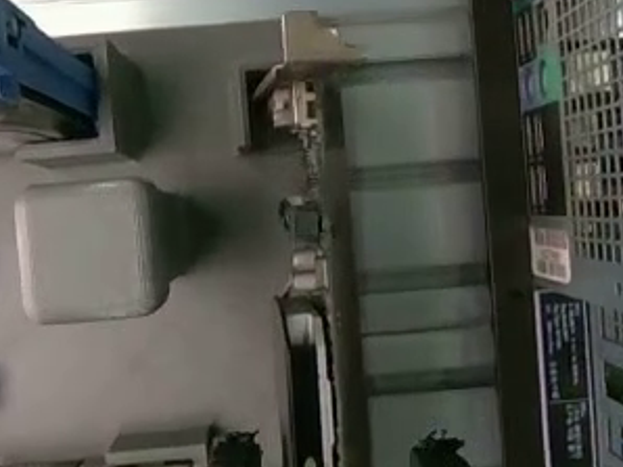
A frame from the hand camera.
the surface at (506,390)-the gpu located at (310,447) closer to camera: The gpu located at (310,447)
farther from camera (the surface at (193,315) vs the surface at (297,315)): The surface at (193,315)
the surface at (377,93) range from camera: 12.4 inches
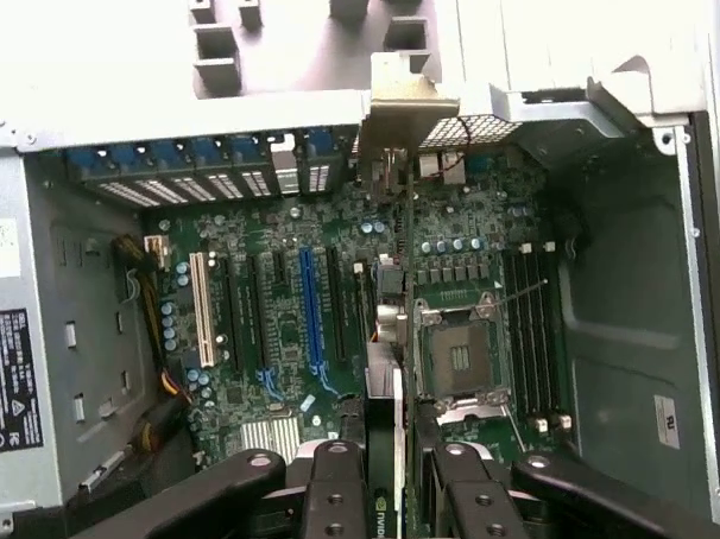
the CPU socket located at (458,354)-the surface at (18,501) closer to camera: The surface at (18,501)
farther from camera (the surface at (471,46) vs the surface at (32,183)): The surface at (471,46)
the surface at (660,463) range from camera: 11.6 inches
